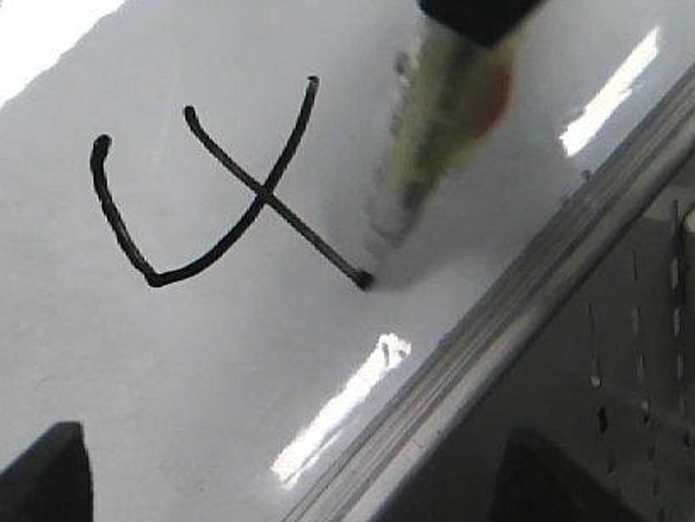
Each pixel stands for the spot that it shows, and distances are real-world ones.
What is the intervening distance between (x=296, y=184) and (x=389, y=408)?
2.88 inches

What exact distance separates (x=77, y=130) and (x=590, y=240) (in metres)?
0.164

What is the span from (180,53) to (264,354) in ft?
0.319

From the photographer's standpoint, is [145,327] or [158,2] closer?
[145,327]

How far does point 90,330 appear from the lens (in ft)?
0.747

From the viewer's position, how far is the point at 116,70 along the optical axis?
0.250 metres

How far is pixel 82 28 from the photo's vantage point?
250 millimetres

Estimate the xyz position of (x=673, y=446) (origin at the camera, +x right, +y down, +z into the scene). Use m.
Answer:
(0.218, 0.124, 0.584)

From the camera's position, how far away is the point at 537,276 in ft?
0.883

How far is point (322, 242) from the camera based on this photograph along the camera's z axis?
254 millimetres

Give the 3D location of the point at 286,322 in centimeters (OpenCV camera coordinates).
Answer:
(-1.8, 1.8, 24.5)

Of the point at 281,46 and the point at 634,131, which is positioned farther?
the point at 634,131

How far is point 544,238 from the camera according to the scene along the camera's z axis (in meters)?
0.275

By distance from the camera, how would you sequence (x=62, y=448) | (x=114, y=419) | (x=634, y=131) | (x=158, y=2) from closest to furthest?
(x=62, y=448) < (x=114, y=419) < (x=158, y=2) < (x=634, y=131)

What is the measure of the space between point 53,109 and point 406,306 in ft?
0.395

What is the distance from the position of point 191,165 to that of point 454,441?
0.372 ft

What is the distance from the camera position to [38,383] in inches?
8.67

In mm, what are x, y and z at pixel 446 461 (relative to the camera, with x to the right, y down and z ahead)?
(30, 61, 261)

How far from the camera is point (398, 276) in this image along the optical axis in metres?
0.258

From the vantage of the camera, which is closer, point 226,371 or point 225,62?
point 226,371

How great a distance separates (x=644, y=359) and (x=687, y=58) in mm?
224

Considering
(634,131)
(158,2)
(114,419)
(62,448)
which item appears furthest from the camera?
(634,131)

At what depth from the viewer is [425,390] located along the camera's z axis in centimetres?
25.0
